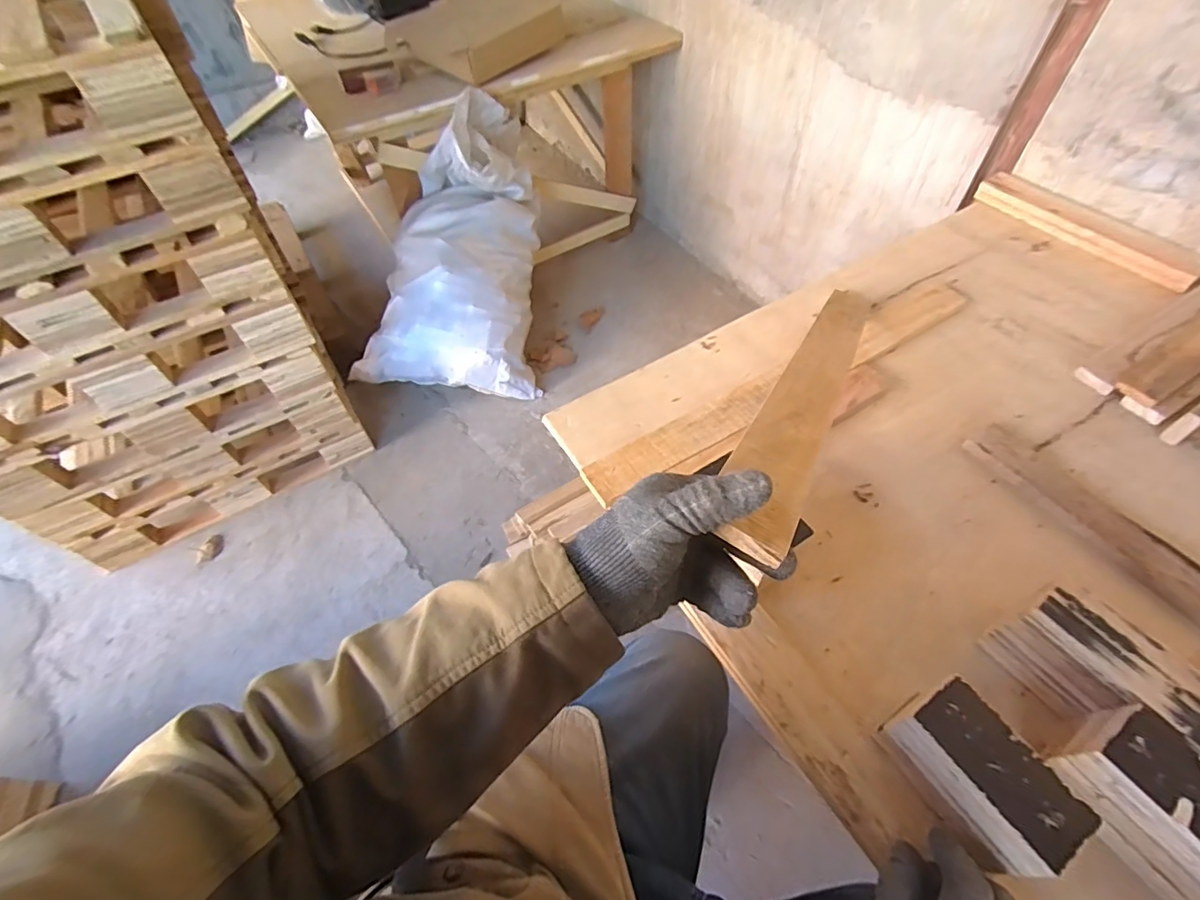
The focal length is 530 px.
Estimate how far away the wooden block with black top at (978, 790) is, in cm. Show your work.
Edges: (897, 715), (1057, 876)
Real span ≈ 18.0 cm
Apparent span = √((1057 - 897)² + (876 - 715)²) = 227 px
Depth = focal length × real span / apparent span = 530 × 18.0 / 227 = 42.0 cm
